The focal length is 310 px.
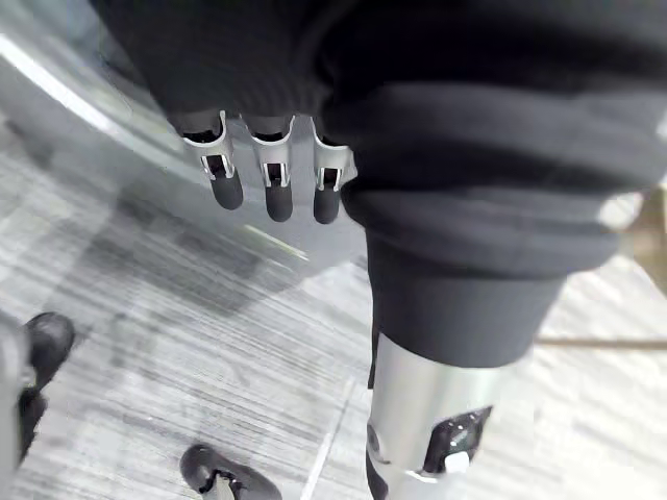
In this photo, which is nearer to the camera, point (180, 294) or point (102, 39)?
point (102, 39)

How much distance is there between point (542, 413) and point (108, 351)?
37.78 inches

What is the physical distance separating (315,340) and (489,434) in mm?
480

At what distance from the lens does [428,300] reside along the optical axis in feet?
0.206

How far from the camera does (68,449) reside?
18.11 inches

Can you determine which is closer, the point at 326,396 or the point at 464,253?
the point at 464,253

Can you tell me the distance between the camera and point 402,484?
10.0 centimetres

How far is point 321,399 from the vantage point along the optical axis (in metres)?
0.602

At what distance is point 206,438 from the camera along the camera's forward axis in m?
0.526

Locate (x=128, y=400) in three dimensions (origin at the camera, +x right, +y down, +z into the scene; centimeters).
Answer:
(-33.7, 22.3, 49.6)

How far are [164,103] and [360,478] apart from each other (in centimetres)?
70.7

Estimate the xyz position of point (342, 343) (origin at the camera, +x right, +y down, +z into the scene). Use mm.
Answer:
(1, 169, 632)

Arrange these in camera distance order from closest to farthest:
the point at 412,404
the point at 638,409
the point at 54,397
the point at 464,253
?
the point at 464,253 → the point at 412,404 → the point at 54,397 → the point at 638,409

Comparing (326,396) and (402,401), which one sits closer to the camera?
(402,401)

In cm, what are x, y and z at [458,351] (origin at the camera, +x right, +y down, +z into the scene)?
(2.5, 2.0, 6.7)

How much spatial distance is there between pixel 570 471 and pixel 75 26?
121.5 centimetres

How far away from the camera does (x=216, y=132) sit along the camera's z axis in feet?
0.407

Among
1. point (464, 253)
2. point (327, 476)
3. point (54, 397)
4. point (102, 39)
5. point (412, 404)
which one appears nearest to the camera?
point (464, 253)

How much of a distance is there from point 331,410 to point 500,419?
1.417 ft

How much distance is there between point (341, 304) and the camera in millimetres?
643

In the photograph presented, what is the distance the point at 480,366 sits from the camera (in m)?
0.067

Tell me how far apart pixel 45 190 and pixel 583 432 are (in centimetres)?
130.4

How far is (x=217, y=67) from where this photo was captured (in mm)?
66
